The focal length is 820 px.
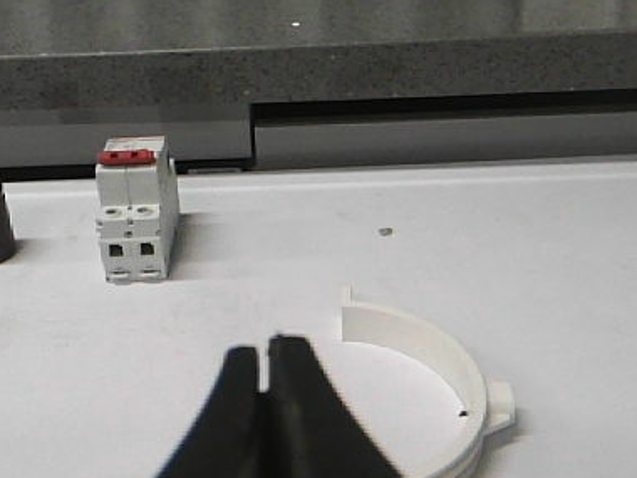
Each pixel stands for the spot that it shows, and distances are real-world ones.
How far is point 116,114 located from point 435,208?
0.229 m

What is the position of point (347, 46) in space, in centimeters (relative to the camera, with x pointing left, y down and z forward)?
(-1.9, -12.5, 53.3)

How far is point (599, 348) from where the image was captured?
42.2cm

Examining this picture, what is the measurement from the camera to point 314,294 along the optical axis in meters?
0.465

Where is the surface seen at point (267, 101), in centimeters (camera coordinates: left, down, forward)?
(3.4, -9.3, 55.1)

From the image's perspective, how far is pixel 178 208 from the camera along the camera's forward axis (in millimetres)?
532

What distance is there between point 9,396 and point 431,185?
0.308m

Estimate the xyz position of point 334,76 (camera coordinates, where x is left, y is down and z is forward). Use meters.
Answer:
(-0.011, -0.108, 0.543)

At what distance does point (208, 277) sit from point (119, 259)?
53mm

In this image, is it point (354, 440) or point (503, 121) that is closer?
point (354, 440)

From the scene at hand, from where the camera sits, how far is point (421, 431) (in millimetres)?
375

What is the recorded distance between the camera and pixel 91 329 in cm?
44.1

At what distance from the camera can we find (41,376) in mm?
408

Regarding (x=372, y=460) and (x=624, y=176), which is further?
(x=624, y=176)

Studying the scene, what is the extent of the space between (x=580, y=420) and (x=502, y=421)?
4.2 cm

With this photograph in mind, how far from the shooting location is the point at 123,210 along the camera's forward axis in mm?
462

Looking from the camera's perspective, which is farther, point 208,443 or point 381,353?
point 381,353

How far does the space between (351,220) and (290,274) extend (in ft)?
0.232

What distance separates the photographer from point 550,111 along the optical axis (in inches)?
23.10

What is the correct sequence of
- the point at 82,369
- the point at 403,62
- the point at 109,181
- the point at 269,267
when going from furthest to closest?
the point at 403,62 > the point at 269,267 > the point at 109,181 > the point at 82,369

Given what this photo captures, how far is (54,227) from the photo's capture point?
1.755 feet

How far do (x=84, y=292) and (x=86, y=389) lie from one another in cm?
8.6

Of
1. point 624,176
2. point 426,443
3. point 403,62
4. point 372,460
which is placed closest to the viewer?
point 372,460
